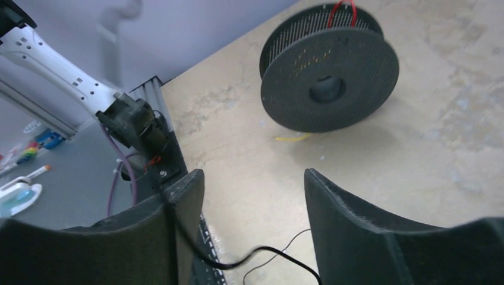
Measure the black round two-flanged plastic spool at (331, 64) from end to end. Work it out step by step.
Real size ≈ 18.2 cm
Edges: (263, 104), (383, 36)
Size in the image = √((383 − 263)² + (104 − 36)²) = 138 px
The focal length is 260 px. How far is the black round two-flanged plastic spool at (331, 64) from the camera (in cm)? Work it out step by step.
Distance = focal length × real size ÷ size in the image = 260 × 18.2 ÷ 138 = 34.3 cm
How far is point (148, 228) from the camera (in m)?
0.07
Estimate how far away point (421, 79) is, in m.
0.46
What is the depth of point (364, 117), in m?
0.43
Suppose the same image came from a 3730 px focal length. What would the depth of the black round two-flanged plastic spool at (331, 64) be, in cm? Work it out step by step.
Distance = focal length × real size ÷ size in the image = 3730 × 18.2 ÷ 138 = 491.9 cm
